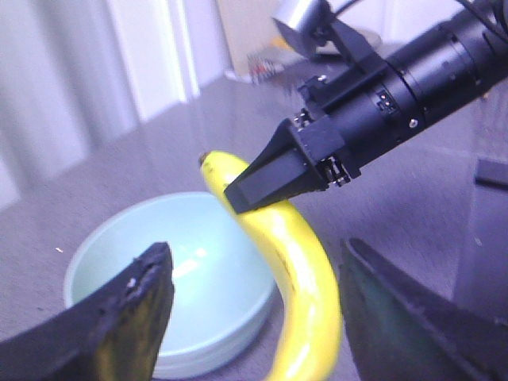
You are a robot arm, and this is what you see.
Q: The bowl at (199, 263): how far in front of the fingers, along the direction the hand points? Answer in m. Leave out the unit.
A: 0.295
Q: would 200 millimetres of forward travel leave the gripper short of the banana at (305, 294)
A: no
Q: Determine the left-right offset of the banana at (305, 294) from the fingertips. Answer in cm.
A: 3.2 right
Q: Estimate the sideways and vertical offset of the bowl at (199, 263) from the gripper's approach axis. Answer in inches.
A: 2.3 left, 7.3 down
